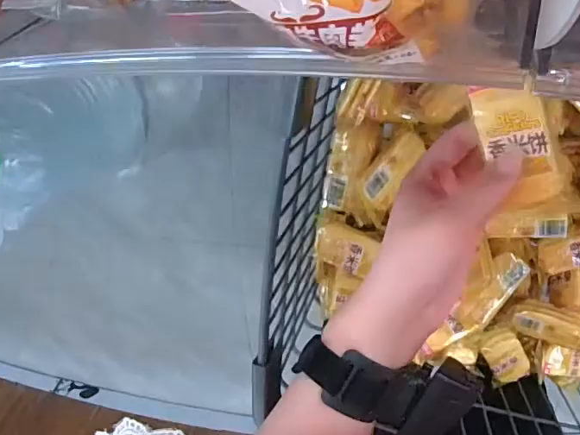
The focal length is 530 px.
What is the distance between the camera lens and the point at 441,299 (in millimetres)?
282

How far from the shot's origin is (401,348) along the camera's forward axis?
0.282 metres

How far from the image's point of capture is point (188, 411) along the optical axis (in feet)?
4.987

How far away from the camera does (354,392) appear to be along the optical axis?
27.5 centimetres

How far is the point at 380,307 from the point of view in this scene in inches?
11.03

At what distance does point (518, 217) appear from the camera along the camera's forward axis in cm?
43.2

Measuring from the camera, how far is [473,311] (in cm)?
46.2

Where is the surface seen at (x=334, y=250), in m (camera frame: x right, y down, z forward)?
(0.042, 0.031, 0.503)

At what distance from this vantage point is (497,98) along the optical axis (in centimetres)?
25.9

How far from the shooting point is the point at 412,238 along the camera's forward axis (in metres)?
0.277

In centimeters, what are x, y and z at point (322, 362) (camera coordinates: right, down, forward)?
(1.5, 7.8, 28.2)

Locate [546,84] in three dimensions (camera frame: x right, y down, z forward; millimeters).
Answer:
(104, -57, 197)
